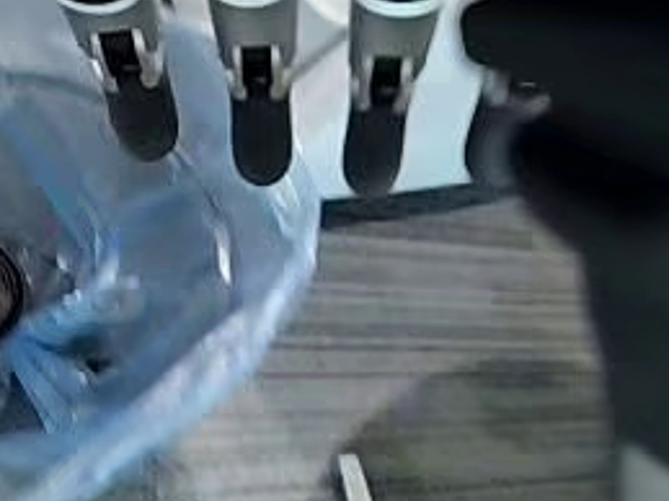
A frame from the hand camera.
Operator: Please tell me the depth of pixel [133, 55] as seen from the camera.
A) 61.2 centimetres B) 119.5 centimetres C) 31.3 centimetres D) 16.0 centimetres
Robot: D
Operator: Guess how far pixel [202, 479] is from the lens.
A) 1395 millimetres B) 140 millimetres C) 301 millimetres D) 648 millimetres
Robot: D
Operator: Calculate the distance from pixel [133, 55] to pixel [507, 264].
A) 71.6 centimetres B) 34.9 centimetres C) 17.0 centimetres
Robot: A
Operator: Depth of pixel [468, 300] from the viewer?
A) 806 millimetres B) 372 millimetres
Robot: A
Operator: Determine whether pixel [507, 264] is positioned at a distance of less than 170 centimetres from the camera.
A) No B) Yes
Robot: B
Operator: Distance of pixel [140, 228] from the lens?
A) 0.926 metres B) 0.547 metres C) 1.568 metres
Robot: B
